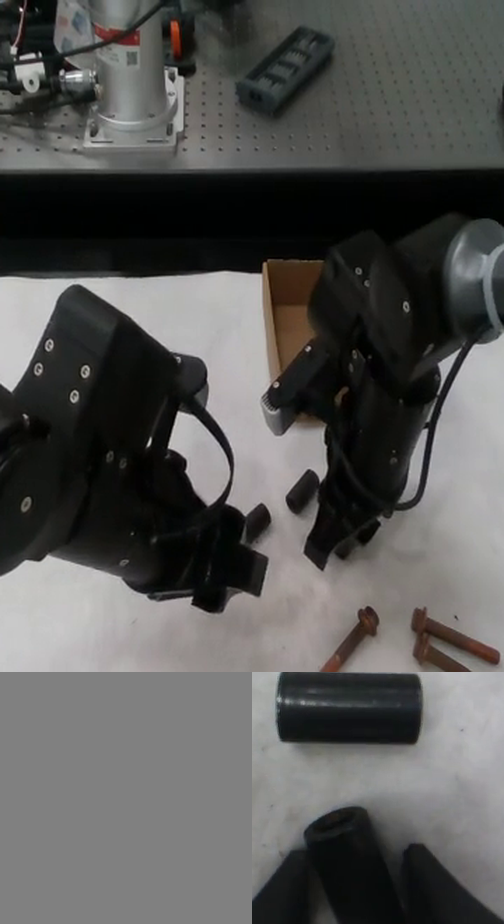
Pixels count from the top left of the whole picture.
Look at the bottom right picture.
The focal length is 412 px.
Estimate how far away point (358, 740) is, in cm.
9.9
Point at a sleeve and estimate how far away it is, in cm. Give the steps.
Pixel: (355, 904)
Endpoints: (325, 893), (387, 868)
Apparent span = sqrt((387 - 325)**2 + (893 - 868)**2) = 67 px
Real span ~ 1.7 cm
Distance from the camera = focal length * real span / apparent span = 412 * 1.7 / 67 = 10.5 cm
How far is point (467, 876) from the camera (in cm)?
11.6
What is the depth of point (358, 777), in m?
0.11
